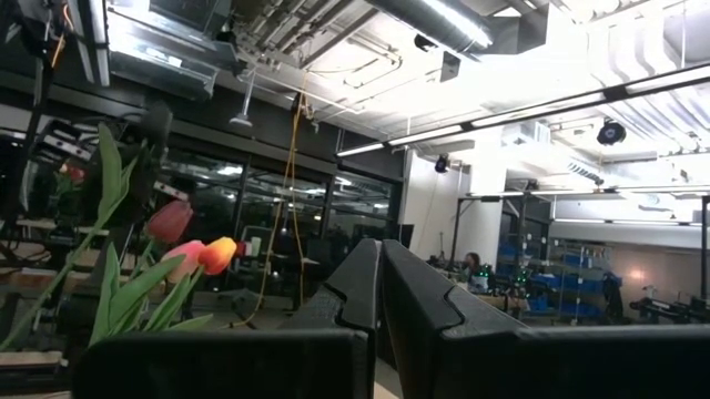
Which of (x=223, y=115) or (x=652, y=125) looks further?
(x=223, y=115)

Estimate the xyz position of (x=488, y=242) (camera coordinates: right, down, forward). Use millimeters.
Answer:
(1821, 625, 4841)

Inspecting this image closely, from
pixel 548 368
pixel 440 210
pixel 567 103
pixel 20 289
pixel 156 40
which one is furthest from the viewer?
pixel 440 210

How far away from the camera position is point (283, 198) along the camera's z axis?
4.86 metres

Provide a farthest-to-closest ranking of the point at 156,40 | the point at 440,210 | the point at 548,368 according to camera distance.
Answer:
1. the point at 440,210
2. the point at 156,40
3. the point at 548,368

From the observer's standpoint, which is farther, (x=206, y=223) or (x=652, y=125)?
(x=206, y=223)

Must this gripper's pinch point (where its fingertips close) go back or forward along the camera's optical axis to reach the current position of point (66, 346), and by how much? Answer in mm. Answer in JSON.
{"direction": "forward", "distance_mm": 487}

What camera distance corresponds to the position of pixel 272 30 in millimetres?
3234

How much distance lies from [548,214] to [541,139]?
1387mm

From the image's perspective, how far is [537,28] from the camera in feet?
8.02

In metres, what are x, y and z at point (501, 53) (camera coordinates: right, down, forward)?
(1.061, -1.015, 2.557)

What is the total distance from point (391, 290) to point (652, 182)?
5745 mm

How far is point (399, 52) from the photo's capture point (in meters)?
3.38

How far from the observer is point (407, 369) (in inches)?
2.99

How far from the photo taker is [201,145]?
15.071 feet

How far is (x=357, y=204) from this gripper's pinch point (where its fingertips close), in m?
5.08

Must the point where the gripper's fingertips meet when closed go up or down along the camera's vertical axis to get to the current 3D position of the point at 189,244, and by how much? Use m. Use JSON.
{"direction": "down", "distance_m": 0.032}

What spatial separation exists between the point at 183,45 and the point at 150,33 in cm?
29.6

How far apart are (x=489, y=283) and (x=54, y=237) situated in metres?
3.29

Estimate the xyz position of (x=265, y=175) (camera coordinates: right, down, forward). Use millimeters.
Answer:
(-1170, -269, 4815)

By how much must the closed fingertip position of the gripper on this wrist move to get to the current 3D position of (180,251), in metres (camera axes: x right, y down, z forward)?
(-0.187, 0.038, 0.257)

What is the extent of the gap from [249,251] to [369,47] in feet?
8.22

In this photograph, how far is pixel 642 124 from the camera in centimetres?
361.0

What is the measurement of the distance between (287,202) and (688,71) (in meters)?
4.08

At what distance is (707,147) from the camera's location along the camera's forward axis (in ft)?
12.34

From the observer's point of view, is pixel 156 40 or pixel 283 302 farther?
pixel 283 302

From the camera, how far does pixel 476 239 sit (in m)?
4.85
